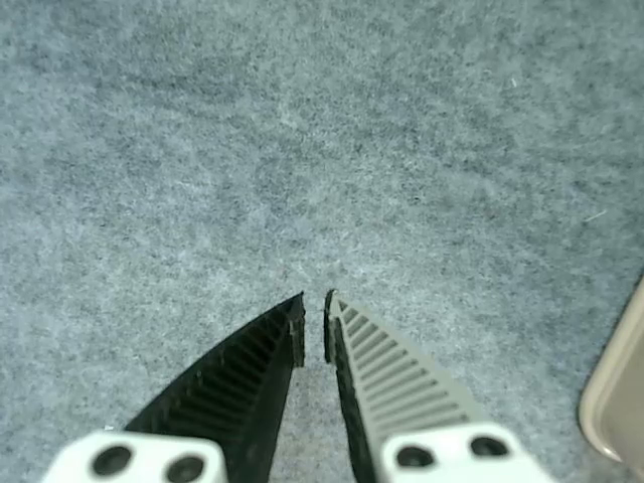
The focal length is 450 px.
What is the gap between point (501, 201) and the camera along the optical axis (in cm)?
13.7

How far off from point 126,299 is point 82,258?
0.064ft

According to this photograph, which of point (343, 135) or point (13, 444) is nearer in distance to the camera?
point (343, 135)

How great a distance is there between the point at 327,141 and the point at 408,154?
0.025m

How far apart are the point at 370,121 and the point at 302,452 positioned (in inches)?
4.39

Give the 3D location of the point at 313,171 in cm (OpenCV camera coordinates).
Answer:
(-0.2, -2.2, 14.0)

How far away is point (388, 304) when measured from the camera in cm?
14.6

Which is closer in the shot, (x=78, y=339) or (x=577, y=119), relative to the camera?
(x=577, y=119)

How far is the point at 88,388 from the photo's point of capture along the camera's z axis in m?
0.160

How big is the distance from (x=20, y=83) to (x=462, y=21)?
13.4 centimetres

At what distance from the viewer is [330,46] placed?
0.436 ft

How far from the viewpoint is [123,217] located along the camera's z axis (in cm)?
14.7

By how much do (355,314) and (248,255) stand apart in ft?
0.152

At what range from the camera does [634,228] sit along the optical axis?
5.38 inches

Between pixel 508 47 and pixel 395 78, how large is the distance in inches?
1.27

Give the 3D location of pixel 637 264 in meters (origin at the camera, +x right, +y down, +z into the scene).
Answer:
(0.097, 0.007, 0.139)

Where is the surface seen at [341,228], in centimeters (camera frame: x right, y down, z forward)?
(0.7, -0.4, 14.2)

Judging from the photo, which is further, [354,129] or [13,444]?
[13,444]

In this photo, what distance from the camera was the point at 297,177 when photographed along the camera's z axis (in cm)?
14.1

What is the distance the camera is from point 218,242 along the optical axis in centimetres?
14.6

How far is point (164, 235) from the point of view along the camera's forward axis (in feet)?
0.483
